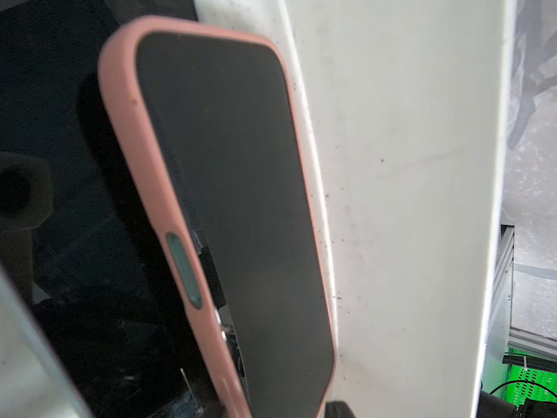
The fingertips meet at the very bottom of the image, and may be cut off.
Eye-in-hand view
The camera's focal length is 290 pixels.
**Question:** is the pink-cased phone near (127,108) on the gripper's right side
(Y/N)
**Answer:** N

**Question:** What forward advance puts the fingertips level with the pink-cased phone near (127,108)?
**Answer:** 6 millimetres

